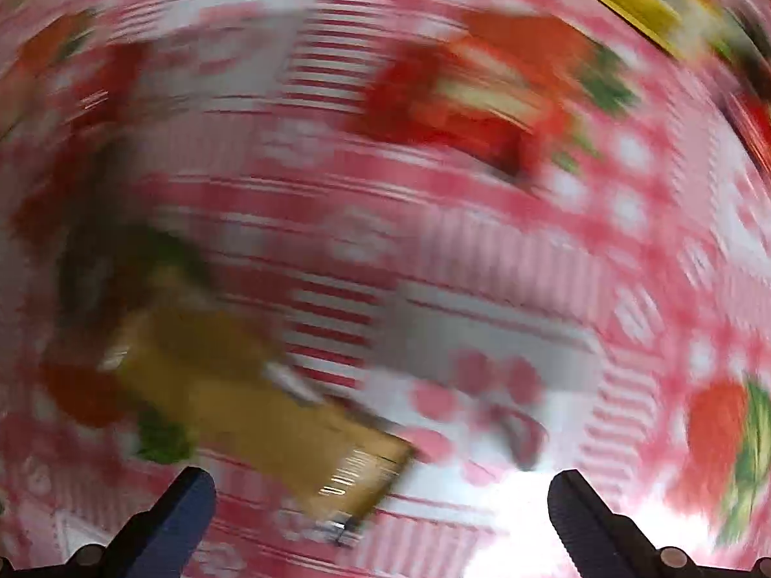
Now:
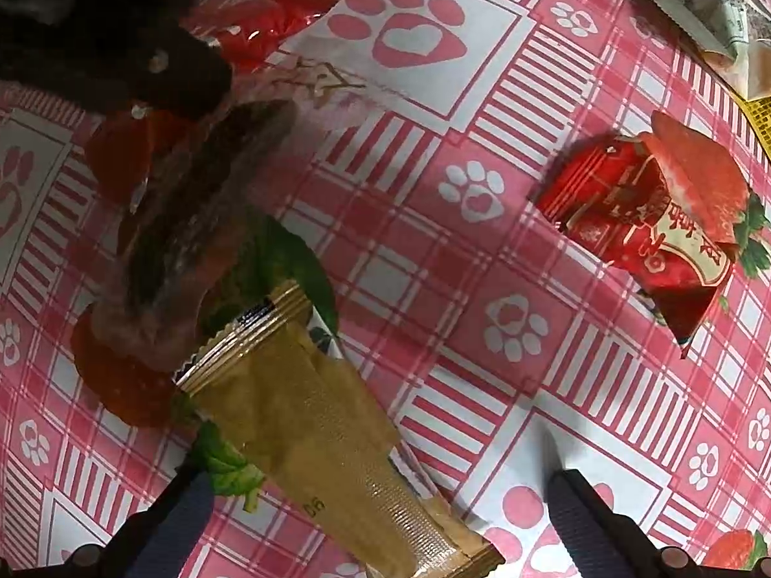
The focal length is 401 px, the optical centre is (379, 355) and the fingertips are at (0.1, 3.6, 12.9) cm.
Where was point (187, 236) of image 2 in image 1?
[95, 260]
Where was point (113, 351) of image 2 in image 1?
[68, 370]
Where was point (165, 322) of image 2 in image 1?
[96, 331]
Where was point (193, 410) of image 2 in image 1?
[136, 395]
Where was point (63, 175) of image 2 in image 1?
[5, 253]
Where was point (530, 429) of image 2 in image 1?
[404, 319]
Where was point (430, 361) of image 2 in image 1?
[296, 289]
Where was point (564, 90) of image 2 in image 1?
[366, 32]
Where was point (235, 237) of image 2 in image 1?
[127, 249]
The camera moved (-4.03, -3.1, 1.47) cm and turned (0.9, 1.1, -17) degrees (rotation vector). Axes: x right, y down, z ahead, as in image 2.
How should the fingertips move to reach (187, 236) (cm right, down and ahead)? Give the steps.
Match in image 1: (95, 260)
Lens distortion: too large to triangulate
Depth ≈ 11.2 cm
Right of the camera ≈ -6.1 cm
Down from the camera ≈ -3.8 cm
From the fingertips = (right, down, depth) - fingertips = (-6.1, -3.8, 11.2) - (0.1, 3.6, 12.9) = (-6.2, -7.4, -1.7) cm
Between the fingers? no
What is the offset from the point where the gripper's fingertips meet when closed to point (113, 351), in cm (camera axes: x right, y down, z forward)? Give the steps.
Match in image 1: (68, 370)
Lens distortion: too large to triangulate
Depth ≈ 11.8 cm
Right of the camera ≈ -9.3 cm
Down from the camera ≈ -0.2 cm
From the fingertips = (right, down, depth) - fingertips = (-9.3, -0.2, 11.8) - (0.1, 3.6, 12.9) = (-9.4, -3.8, -1.1) cm
Between the fingers? no
